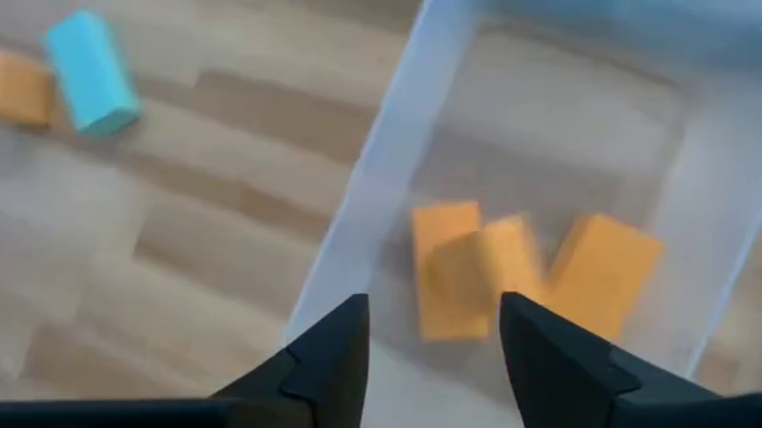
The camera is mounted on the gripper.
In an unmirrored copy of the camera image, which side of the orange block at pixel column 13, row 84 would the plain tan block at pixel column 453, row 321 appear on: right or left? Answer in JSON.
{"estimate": "right"}
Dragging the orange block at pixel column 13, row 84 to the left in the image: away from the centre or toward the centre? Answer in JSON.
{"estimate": "away from the centre"}
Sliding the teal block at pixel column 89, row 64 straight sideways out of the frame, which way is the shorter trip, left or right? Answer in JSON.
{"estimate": "left"}
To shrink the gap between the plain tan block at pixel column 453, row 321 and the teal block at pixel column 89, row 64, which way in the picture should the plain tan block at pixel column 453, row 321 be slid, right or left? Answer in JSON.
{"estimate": "left"}
